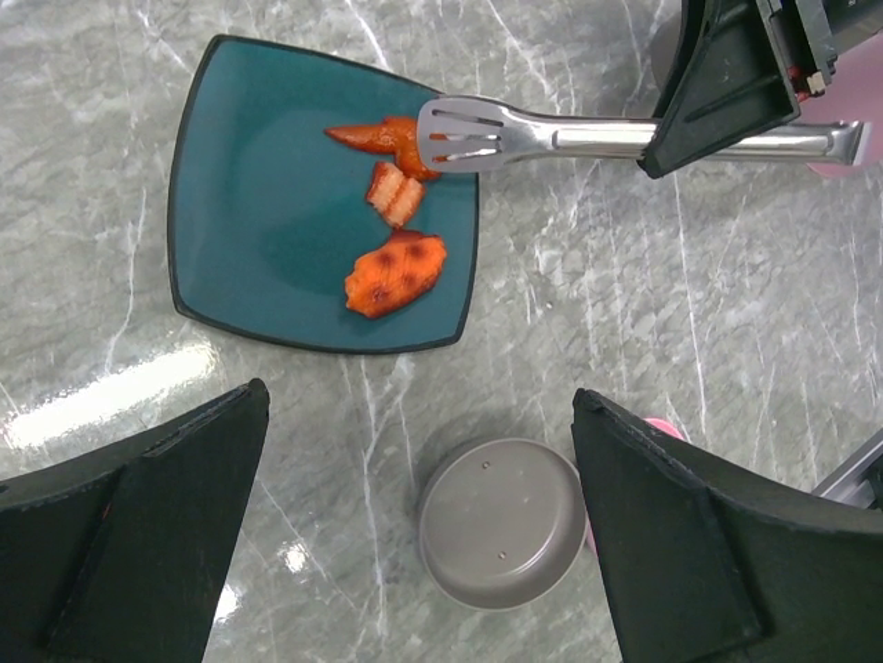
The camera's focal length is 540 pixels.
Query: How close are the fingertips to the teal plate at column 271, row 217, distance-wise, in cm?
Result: Close to 21.5 centimeters.
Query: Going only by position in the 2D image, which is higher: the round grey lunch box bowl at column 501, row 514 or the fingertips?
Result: In the 2D image, the fingertips appear higher than the round grey lunch box bowl at column 501, row 514.
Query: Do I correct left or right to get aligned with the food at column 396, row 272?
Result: Pretty sure it's left.
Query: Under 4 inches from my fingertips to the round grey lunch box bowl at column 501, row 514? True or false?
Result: False.
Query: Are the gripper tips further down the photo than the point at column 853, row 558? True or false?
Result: False.
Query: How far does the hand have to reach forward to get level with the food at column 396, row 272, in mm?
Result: Around 156 millimeters to go.
